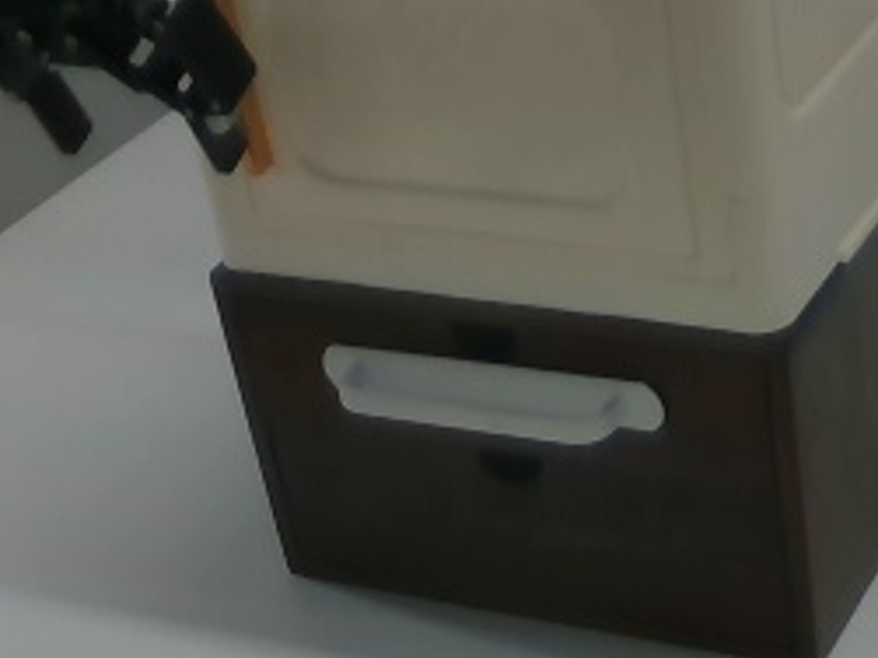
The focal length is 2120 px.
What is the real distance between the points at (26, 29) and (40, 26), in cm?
0.7
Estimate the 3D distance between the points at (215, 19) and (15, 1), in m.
0.084
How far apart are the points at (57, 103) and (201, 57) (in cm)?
12.5
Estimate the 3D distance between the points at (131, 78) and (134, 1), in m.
0.039
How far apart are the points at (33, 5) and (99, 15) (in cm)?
3.3
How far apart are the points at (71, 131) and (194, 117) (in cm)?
9.8
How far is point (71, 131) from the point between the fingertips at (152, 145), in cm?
4.3
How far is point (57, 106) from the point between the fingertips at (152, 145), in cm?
4.8
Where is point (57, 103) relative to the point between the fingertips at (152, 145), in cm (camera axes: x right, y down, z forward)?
-4.4, -2.0, -0.1
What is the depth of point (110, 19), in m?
0.911
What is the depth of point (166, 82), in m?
0.936
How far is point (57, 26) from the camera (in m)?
0.929
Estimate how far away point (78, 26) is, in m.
0.920
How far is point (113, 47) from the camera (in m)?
0.928
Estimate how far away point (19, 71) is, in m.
0.960
